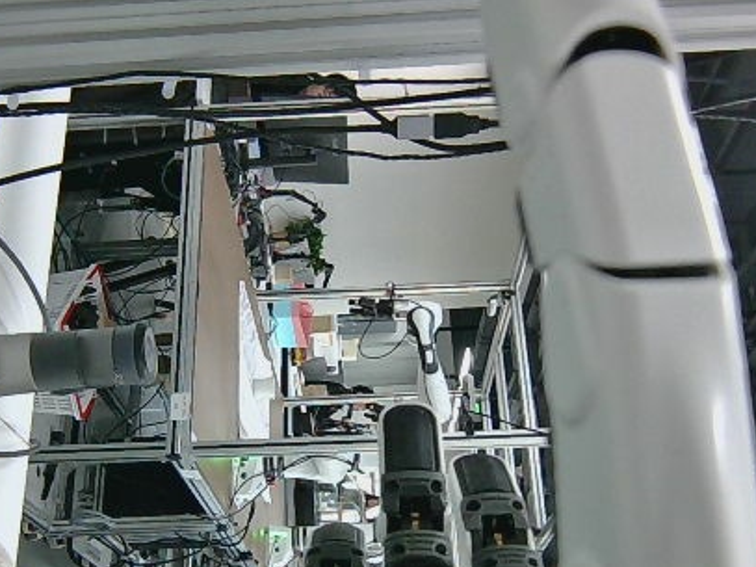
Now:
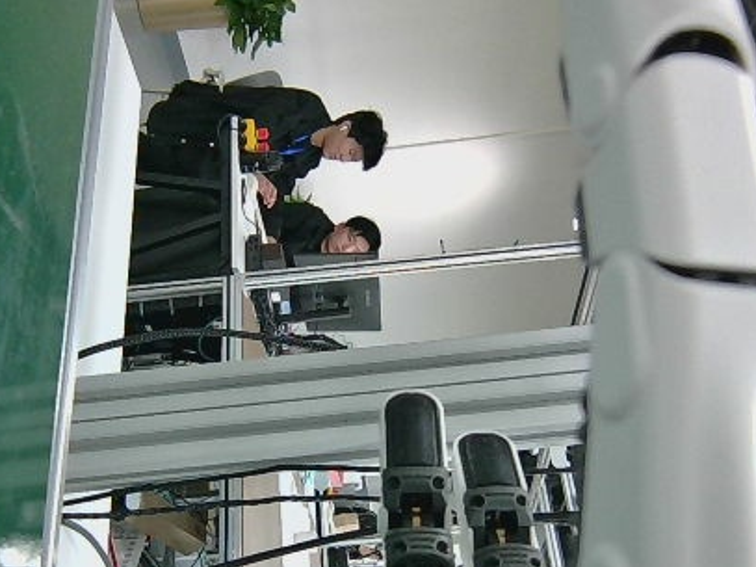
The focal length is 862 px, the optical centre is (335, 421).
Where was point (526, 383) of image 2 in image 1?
[337, 11]
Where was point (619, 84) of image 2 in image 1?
moved
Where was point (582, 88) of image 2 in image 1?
moved
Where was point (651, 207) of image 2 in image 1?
moved
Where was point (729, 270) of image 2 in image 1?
moved
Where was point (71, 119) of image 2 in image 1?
out of view
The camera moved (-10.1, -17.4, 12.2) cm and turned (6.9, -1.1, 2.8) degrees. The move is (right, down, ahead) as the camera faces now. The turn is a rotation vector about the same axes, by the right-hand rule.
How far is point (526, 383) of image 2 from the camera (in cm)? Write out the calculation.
Same point in image 1: (337, 11)
Lens distortion: small
Without the rotation = (337, 11) rotated by (-6.9, 1.1, -2.8) degrees = (336, 132)
Disparity in y = 132 − 383 = -251 px
Pixels from centre = 132 − 421 = -289 px
Depth = (focal length × move down − pixels from centre × move ahead) ÷ disparity = (862 × (-17.4) − (-289) × 12.2) ÷ (-251) = (-14998.8 − (-3525.8)) ÷ (-251) = -11473 ÷ (-251) = 45.7 cm
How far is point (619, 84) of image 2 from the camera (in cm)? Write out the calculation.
Same point in image 1: it moved, so can't triangulate
Depth ≈ 9.7 cm
